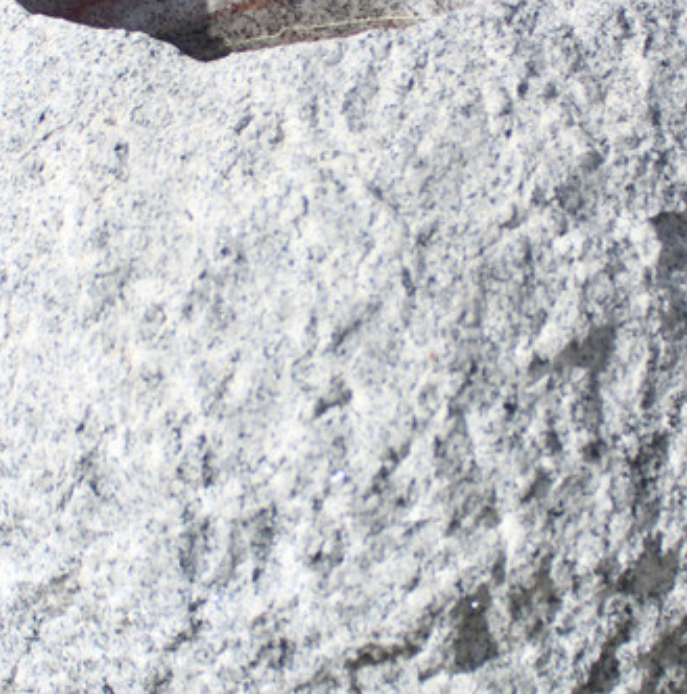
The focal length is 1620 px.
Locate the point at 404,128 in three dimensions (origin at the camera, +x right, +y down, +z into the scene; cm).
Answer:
(7, -24, 175)

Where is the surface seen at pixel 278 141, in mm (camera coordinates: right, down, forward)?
(-71, -224, 1760)

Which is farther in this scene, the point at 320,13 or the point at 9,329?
the point at 320,13

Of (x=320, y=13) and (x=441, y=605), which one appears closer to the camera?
(x=441, y=605)

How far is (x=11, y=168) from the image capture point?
73.3 inches

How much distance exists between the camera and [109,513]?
5.81 feet

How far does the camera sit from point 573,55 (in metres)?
1.82

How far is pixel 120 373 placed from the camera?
5.76 ft

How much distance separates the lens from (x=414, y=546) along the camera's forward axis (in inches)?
68.1

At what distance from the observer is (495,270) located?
1.73m

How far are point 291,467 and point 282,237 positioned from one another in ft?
0.81

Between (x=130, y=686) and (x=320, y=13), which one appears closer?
(x=130, y=686)

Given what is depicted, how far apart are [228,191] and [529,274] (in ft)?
1.10

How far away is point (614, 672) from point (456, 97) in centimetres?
67

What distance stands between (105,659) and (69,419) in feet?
0.93

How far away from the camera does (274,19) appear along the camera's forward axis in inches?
111

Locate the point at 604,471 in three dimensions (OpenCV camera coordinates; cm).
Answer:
(28, 13, 175)

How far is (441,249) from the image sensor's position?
1.73m

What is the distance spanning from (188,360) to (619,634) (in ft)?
1.86

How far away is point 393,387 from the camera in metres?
1.71

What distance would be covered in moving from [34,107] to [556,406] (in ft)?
2.28
